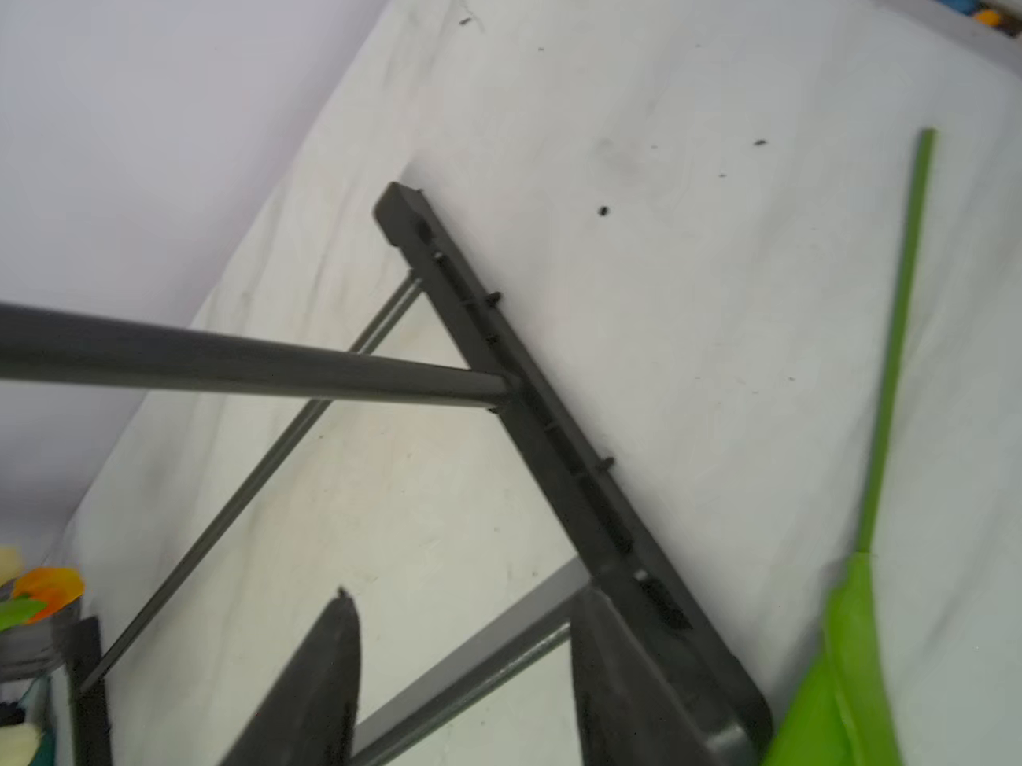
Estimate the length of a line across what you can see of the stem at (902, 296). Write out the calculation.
True span ≈ 14.6 cm
Opposite edges: (863, 552), (928, 128)
Apparent span = √((928 − 863)² + (552 − 128)²) = 429 px
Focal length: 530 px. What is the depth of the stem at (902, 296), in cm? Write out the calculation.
Distance from the camera = focal length × true span / apparent span = 530 × 14.6 / 429 = 18.0 cm
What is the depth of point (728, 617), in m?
0.21
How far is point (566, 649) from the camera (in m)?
0.25
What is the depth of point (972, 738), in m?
0.17
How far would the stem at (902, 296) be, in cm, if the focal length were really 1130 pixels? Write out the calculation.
Distance from the camera = focal length × true span / apparent span = 1130 × 14.6 / 429 = 38.5 cm
